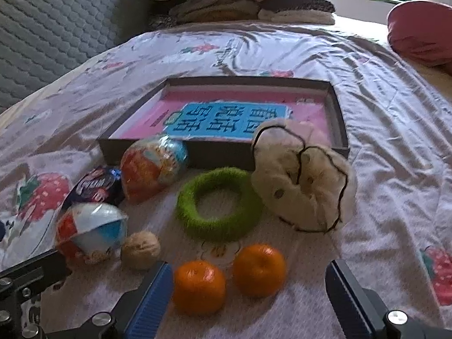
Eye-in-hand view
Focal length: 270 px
To place the cream gauze scrunchie at pixel (303, 154) at the tangerine at pixel (199, 282), the robot would have to move it horizontally to the left in the image.
In image terms, the vertical direction the cream gauze scrunchie at pixel (303, 154) must move to reach the tangerine at pixel (199, 282) is down.
